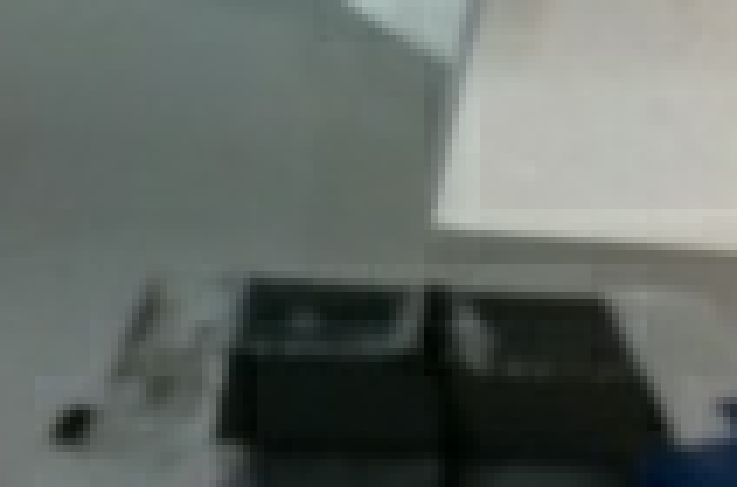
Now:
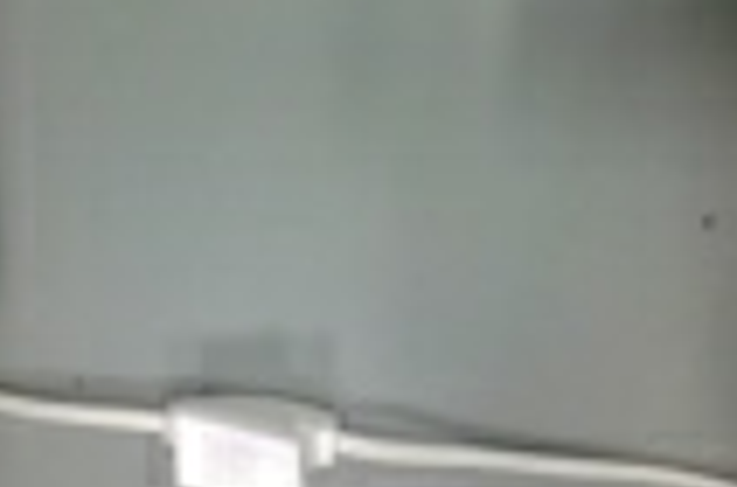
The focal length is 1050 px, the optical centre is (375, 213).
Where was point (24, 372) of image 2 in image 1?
out of view
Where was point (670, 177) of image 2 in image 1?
out of view
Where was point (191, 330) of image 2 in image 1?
out of view
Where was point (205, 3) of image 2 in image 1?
out of view
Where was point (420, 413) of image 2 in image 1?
out of view
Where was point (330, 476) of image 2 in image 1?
out of view
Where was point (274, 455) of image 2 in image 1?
out of view
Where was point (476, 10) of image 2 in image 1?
out of view
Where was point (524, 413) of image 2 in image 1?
out of view
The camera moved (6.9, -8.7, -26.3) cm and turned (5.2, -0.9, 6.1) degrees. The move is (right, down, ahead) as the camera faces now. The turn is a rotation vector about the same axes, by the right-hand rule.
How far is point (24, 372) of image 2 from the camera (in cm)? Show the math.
Same point in image 1: out of view, so can't triangulate
Depth by eye ≈ 36.2 cm
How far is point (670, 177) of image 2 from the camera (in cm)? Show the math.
Same point in image 1: out of view, so can't triangulate
Depth by eye ≈ 31.9 cm
